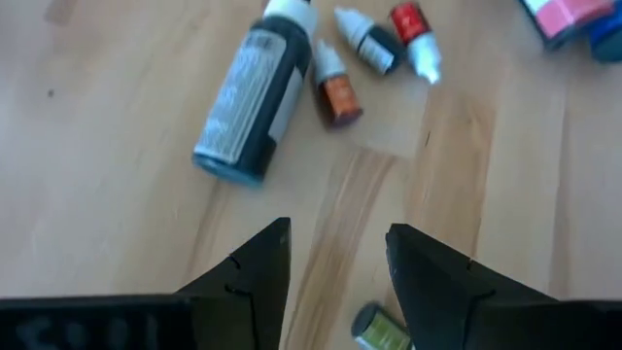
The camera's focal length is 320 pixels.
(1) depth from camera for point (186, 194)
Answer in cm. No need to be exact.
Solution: 17
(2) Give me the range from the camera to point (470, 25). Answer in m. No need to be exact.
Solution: 0.22
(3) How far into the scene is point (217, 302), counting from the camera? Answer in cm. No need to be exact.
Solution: 4
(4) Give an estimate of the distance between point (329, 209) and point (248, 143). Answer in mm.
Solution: 61
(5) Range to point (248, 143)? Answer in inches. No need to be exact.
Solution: 6
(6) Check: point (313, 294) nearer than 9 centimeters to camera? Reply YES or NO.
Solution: NO
